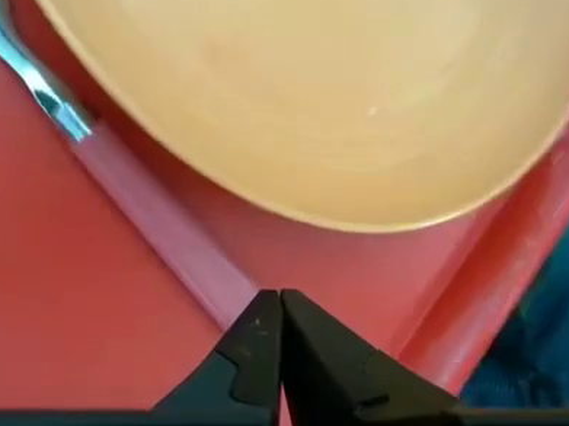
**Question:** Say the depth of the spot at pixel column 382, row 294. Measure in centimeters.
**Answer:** 21.3

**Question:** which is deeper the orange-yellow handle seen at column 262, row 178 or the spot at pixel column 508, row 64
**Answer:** Can't see any orange-yellow handle

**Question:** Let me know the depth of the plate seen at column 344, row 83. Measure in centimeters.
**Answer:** 16.6

